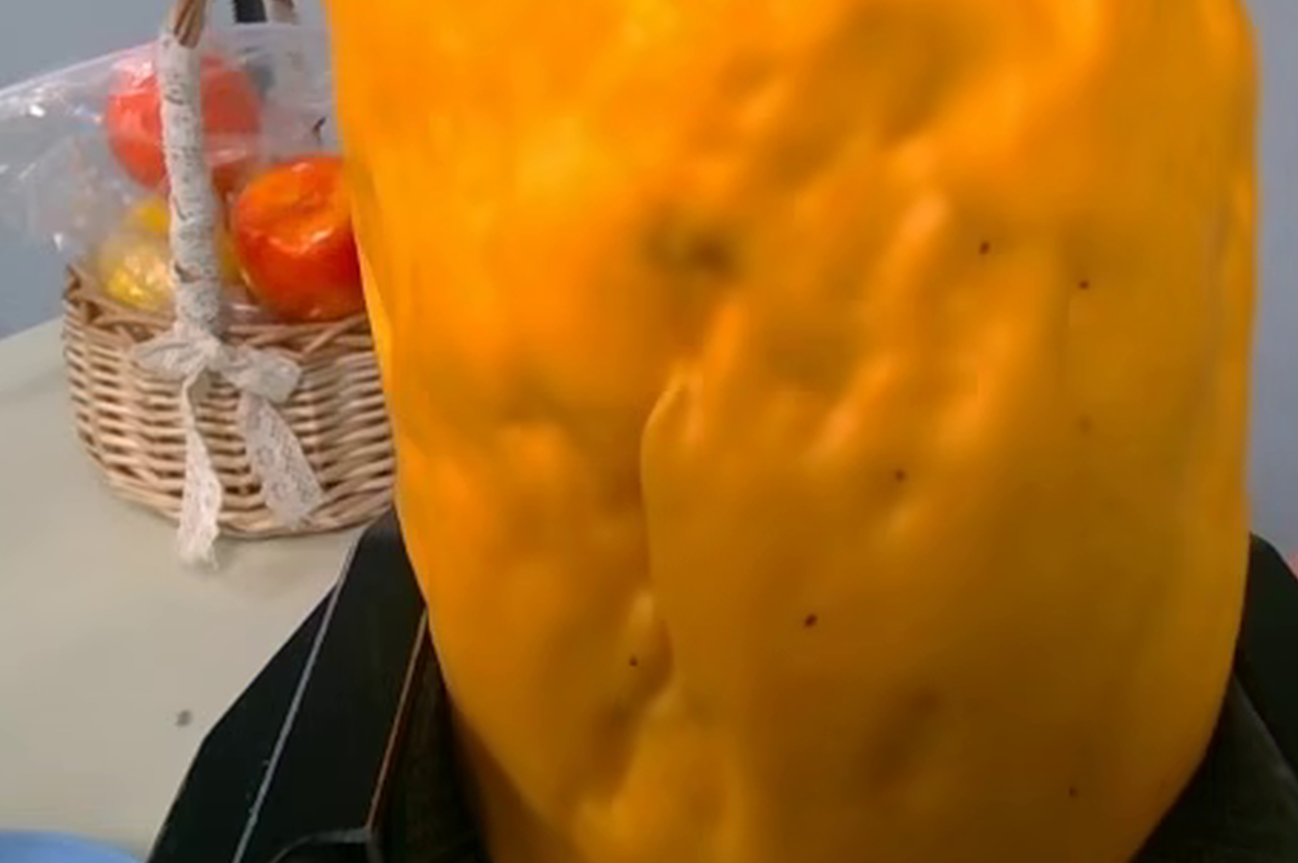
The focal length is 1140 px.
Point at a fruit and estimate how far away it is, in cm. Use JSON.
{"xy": [799, 327], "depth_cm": 5.3}
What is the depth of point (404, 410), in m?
0.062
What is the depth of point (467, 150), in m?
0.057
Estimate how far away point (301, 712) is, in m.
0.064
